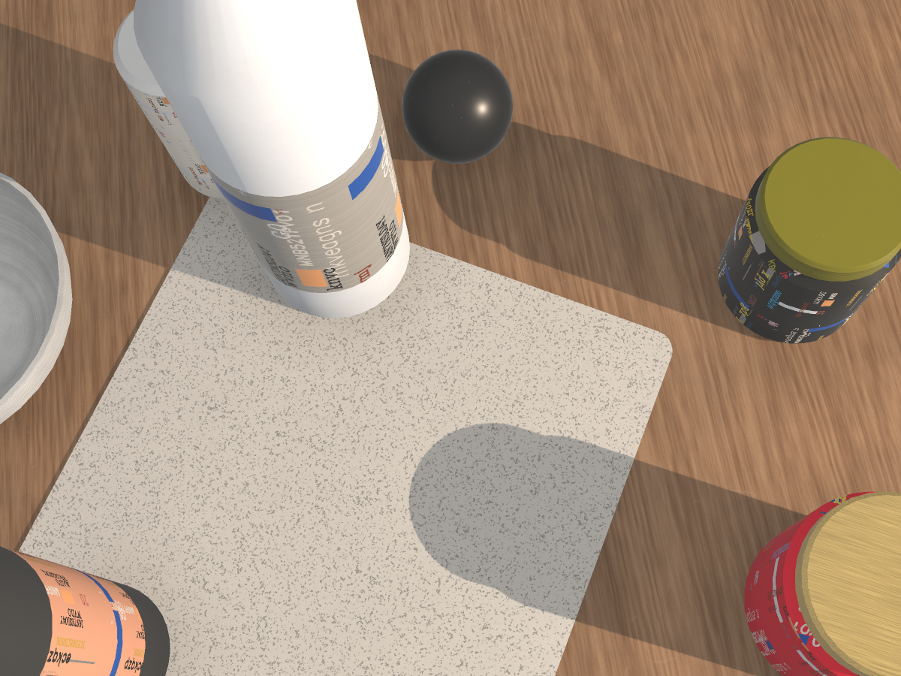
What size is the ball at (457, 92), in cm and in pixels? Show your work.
Real size ≈ 6.5 cm
Edge pixels: (457, 49), (457, 163)
Size in pixels = 163 − 49 = 114 px
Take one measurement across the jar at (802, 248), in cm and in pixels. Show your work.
Real size ≈ 11.9 cm
Edge pixels: (740, 321), (884, 154)
Size in pixels = √((884 − 740)² + (321 − 154)²) = 221 px
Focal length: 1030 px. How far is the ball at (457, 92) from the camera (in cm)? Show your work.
Depth = focal length × real size / size in pixels = 1030 × 6.5 / 114 = 58.7 cm
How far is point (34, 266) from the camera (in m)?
0.619
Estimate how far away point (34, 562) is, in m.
0.432
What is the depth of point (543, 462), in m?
0.575
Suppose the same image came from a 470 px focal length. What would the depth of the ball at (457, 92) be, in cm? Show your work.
Depth = focal length × real size / size in pixels = 470 × 6.5 / 114 = 26.8 cm
